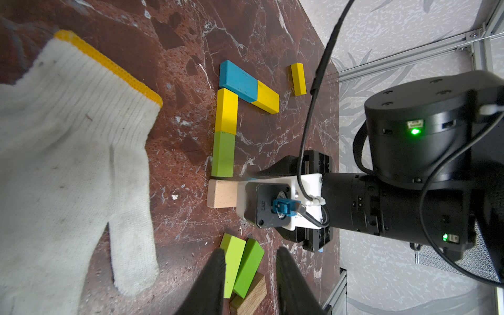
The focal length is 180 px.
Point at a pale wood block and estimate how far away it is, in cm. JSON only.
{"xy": [223, 189], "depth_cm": 20.3}
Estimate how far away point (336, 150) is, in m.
0.637
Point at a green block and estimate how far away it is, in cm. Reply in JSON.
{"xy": [252, 252], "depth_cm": 23.9}
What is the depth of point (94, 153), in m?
0.123
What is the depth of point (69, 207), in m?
0.114
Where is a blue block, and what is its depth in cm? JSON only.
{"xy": [235, 79], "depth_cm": 22.4}
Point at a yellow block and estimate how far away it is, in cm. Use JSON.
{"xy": [268, 99], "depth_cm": 28.0}
